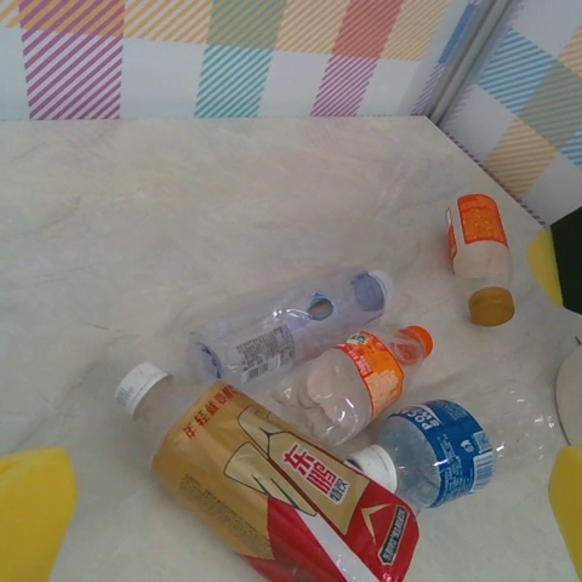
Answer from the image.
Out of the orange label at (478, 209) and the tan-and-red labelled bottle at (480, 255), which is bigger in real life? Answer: the tan-and-red labelled bottle
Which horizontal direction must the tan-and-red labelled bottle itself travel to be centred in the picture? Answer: left
